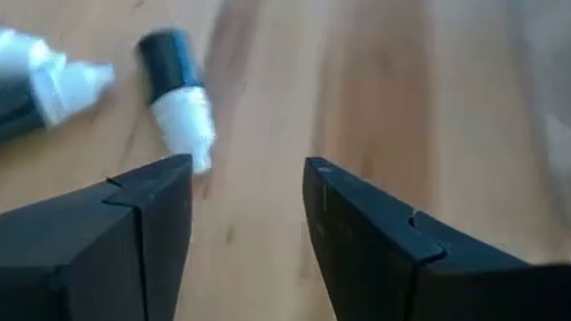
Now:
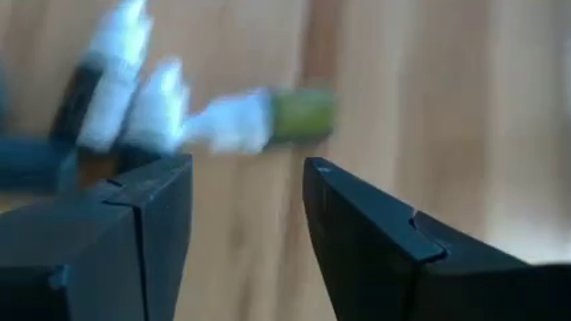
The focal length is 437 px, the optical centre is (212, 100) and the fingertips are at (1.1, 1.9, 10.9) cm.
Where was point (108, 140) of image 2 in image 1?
out of view
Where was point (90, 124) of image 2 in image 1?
out of view
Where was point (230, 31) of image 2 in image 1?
[143, 16]
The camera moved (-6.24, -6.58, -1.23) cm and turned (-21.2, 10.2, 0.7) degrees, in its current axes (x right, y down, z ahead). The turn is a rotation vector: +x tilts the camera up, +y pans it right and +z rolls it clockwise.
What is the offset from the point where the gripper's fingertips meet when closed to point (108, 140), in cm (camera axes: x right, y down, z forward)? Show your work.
In image 1: out of view, so can't triangulate
Estimated depth ≈ 12.3 cm
Right of the camera = (x − centre x) × depth ÷ focal length = (108 − 212) × 12.3 ÷ 437 = -2.9 cm
Down from the camera = (y − centre y) × depth ÷ focal length = (140 − 100) × 12.3 ÷ 437 = 1.1 cm
From the fingertips = (right, down, depth) − fingertips = (-2.9, 1.1, 12.3) − (1.1, 1.9, 10.9) = (-4.0, -0.8, 1.4) cm
Between the fingers? no
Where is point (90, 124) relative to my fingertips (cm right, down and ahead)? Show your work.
In image 1: out of view, so can't triangulate
Estimated depth ≈ 12.2 cm
Right of the camera = (x − centre x) × depth ÷ focal length = (90 − 212) × 12.2 ÷ 437 = -3.4 cm
Down from the camera = (y − centre y) × depth ÷ focal length = (124 − 100) × 12.2 ÷ 437 = 0.7 cm
From the fingertips = (right, down, depth) − fingertips = (-3.4, 0.7, 12.2) − (1.1, 1.9, 10.9) = (-4.5, -1.2, 1.3) cm
Between the fingers? no
